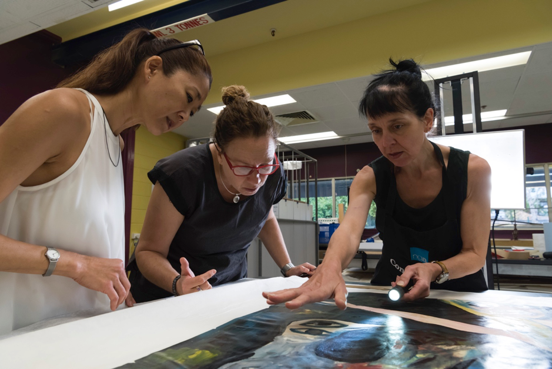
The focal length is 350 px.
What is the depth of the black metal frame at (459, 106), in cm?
192.6
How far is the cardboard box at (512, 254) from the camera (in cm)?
294.7
